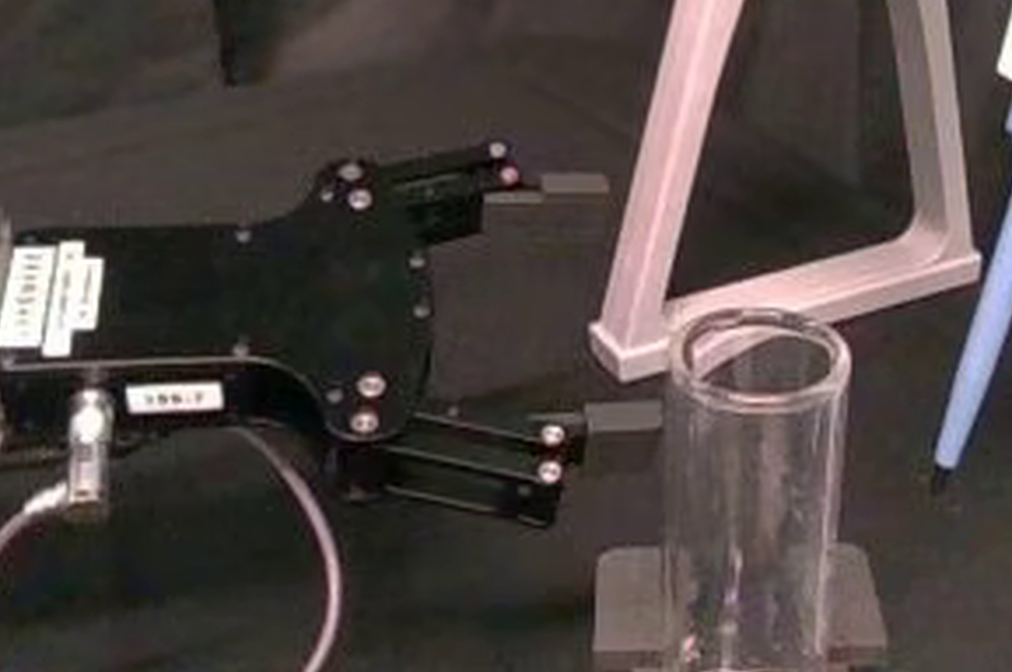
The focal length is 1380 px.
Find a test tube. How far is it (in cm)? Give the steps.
Pixel: (758, 376)
Edges: (665, 588), (823, 593)
Size in pixels = sqrt((823 - 665)^2 + (593 - 588)^2) = 158 px
Physical size: about 1.6 cm
Depth = focal length * physical size / size in pixels = 1380 * 1.6 / 158 = 14.0 cm
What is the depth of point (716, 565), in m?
0.139
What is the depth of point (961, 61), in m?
0.883
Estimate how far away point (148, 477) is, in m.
0.445
